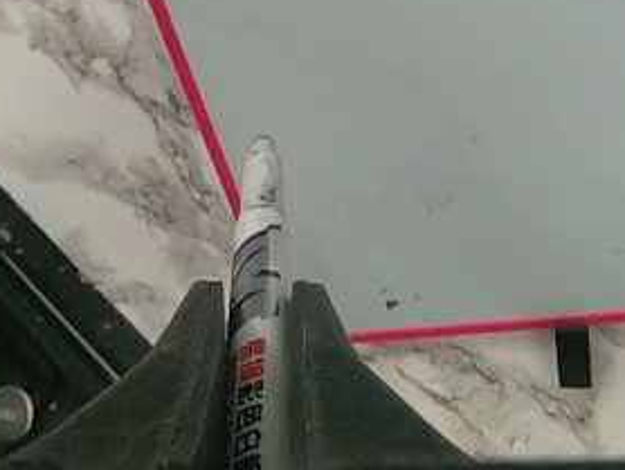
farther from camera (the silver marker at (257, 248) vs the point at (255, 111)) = The point at (255, 111).
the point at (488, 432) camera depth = 38.7 centimeters.
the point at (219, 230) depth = 44.4 centimeters.
